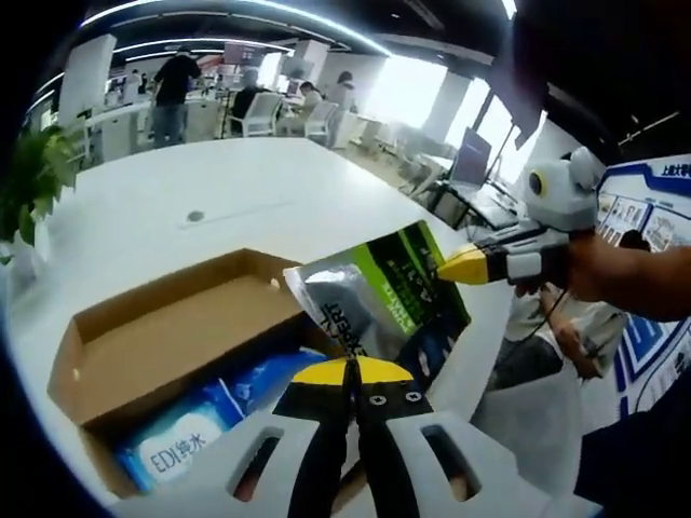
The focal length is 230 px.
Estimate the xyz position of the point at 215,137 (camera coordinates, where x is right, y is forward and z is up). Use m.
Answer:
(-1.808, 2.277, 1.562)

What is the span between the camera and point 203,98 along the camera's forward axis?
190.0cm

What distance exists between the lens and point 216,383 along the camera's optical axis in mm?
151

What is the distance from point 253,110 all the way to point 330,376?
2634 millimetres

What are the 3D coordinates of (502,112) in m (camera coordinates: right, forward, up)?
(2.850, 3.015, 2.767)

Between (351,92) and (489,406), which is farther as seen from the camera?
(351,92)

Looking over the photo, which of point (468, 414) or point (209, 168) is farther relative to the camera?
point (209, 168)

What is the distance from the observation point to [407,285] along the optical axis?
17.1cm

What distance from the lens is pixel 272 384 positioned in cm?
18.2

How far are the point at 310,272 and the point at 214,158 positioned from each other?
2.448 ft

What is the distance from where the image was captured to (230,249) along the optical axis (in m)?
0.358

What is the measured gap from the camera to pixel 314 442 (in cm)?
4.6

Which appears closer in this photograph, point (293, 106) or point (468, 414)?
point (468, 414)

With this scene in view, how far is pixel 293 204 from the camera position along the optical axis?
1.742ft

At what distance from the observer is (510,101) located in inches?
21.62

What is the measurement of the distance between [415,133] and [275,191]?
4713mm

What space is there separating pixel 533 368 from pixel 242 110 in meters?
3.040

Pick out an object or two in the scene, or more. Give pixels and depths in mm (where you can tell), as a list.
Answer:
- white table [216, 194]: 466 mm
- blue-and-white soft pack [189, 432]
